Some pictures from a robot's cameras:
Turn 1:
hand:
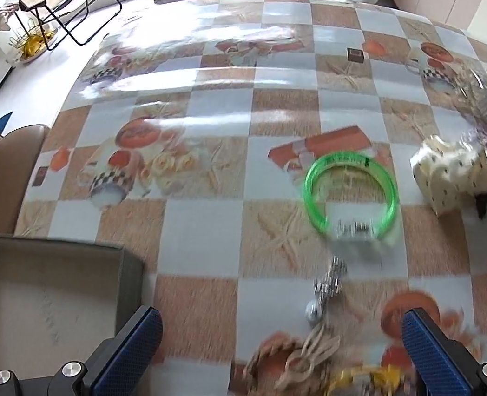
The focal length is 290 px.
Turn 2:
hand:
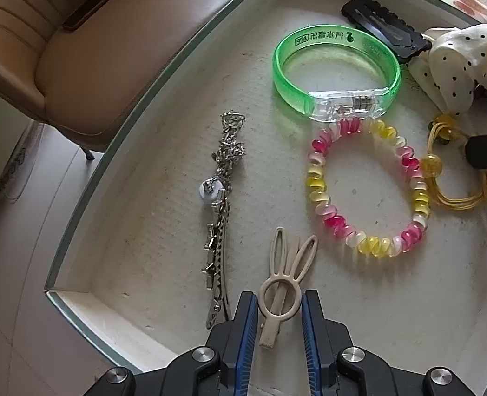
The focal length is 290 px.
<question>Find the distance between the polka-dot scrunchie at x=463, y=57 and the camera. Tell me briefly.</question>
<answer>About 4.4 in.</answer>
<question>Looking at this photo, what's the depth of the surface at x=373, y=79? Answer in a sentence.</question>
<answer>It's 6.2 in away.</answer>
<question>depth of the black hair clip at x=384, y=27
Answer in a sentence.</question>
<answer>Its depth is about 6.2 in.</answer>
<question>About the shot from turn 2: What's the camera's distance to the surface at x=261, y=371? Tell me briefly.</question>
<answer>About 4.7 in from the camera.</answer>
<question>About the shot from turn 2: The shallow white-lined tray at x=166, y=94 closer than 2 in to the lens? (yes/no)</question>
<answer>no</answer>
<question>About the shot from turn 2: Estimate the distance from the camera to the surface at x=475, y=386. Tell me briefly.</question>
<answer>3.1 in, roughly.</answer>
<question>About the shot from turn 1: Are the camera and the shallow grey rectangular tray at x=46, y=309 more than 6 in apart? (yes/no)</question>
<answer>yes</answer>
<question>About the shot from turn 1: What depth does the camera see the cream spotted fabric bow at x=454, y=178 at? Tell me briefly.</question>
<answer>Around 6.9 in.</answer>
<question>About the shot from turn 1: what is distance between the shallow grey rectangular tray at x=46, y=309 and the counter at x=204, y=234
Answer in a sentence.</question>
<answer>The distance is about 6.8 in.</answer>
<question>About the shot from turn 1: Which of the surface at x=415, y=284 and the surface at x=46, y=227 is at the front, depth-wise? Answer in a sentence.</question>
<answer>The surface at x=415, y=284 is nearer the lens.</answer>
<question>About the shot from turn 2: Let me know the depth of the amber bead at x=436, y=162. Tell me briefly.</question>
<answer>4.9 in or so.</answer>
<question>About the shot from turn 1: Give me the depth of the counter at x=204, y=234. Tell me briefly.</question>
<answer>Around 9.0 in.</answer>
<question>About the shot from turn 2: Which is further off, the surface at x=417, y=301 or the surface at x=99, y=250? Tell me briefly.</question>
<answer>Probably the surface at x=99, y=250.</answer>
